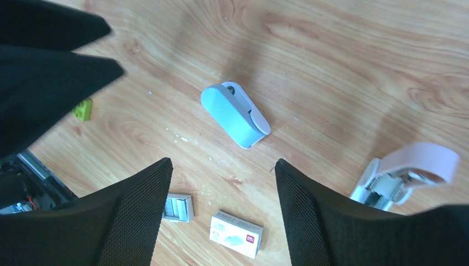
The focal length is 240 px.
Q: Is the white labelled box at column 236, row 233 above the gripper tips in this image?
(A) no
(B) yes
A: (A)
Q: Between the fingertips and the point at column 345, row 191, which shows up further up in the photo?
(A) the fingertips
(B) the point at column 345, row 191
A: (A)
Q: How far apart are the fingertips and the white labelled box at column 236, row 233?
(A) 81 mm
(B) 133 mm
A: (B)
